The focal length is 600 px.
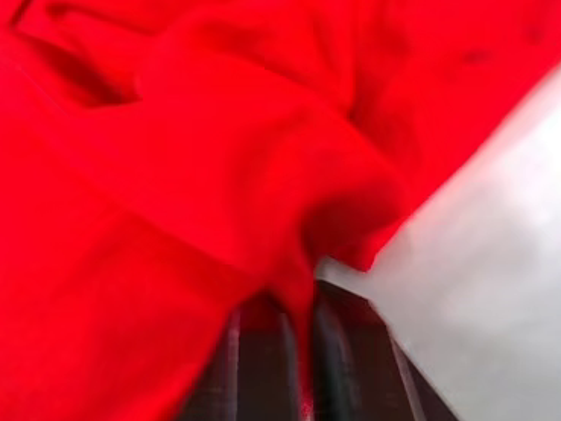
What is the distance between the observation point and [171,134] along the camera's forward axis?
0.10m

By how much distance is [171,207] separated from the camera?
0.10 metres

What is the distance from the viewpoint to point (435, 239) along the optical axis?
0.10 metres

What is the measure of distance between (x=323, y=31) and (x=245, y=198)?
3.0cm

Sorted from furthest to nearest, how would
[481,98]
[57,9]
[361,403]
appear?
[57,9], [481,98], [361,403]

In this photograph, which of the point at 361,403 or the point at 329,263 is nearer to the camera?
the point at 361,403

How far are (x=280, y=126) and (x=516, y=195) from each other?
0.128ft

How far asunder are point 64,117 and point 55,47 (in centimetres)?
2.2

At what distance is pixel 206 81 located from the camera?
0.319ft

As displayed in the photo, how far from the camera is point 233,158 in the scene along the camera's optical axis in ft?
0.30

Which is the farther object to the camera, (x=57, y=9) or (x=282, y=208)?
(x=57, y=9)

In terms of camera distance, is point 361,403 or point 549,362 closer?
point 361,403

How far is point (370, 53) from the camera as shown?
96 mm

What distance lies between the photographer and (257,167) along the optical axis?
91 millimetres

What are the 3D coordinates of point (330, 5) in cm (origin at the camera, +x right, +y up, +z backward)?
(0.8, 3.2, -9.6)

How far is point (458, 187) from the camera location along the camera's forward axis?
0.10 metres

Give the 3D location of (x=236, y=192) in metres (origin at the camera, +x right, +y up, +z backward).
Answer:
(-0.007, 0.003, -0.091)

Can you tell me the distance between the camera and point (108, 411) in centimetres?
10.4

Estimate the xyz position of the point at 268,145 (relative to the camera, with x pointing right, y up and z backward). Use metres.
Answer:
(-0.002, 0.010, -0.091)

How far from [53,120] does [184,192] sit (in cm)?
3.9

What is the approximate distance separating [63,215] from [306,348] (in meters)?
0.07

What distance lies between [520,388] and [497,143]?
3.9 cm

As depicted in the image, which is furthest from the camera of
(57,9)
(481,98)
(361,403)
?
(57,9)
